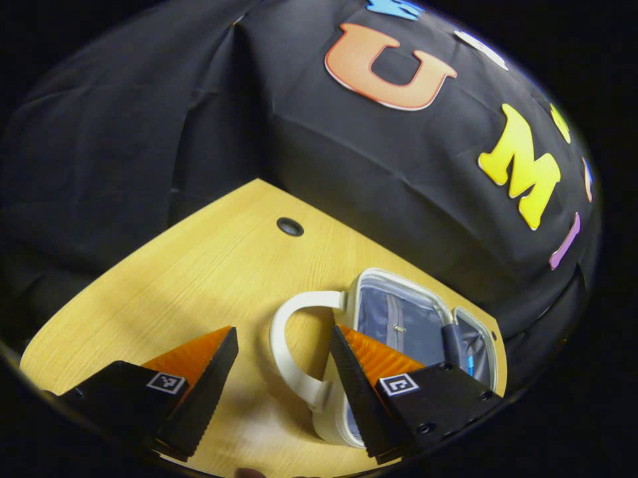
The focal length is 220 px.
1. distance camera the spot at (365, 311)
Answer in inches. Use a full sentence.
In this image, the depth of the spot at (365, 311) is roughly 8.8 inches.
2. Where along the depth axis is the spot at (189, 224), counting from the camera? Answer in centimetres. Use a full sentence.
The spot at (189, 224) appears at a camera distance of 24.5 centimetres.
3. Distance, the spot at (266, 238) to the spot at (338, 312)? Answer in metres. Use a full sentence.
As the crow flies, the spot at (266, 238) to the spot at (338, 312) is 0.165 metres.
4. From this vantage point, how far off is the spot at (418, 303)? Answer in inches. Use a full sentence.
Seen from the camera, the spot at (418, 303) lies at a depth of 11.5 inches.
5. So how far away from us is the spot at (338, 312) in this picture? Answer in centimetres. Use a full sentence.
The range from the camera to the spot at (338, 312) is 22.1 centimetres.
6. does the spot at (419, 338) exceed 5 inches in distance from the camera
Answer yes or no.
yes
